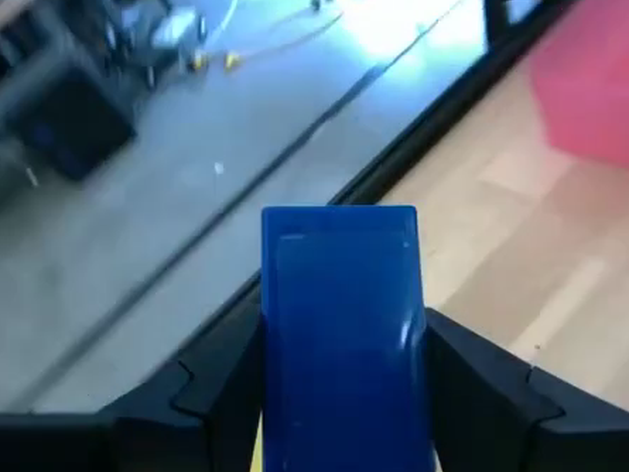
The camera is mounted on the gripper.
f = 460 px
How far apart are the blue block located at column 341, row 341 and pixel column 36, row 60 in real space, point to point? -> 9.4 feet
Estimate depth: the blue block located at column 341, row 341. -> 0.3 feet
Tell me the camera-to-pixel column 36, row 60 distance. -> 7.8 feet
